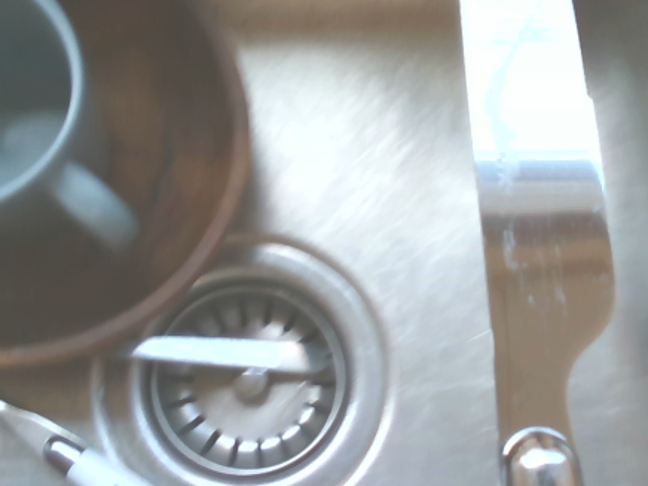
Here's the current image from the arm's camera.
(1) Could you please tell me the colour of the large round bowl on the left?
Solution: Reddish brown
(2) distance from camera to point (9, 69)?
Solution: Around 364mm.
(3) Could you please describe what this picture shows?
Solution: It shows a metal sink seen from above, with a mug in a bowl on the left, a drain strainer with a thin blade-like object over it, and a long shiny metal blade on the right.
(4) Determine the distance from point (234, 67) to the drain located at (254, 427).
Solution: Somewhere around 145mm.
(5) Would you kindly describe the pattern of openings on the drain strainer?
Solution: It has narrow slots arranged in a ring, radiating around a central knob.
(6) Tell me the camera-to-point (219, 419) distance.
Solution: About 369mm.
